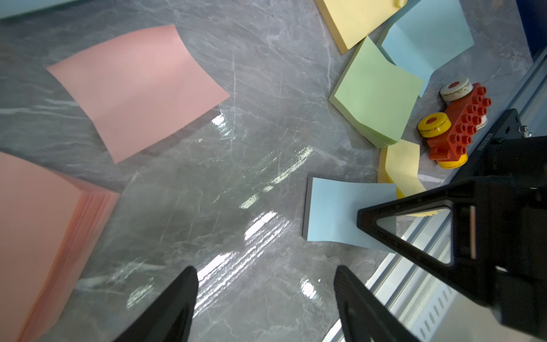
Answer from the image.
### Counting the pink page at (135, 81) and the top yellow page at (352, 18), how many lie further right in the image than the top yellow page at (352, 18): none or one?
none

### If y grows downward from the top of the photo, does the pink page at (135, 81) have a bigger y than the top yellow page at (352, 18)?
yes

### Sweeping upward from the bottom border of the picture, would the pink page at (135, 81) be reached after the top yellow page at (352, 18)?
no

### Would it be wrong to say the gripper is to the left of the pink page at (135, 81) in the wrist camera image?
yes

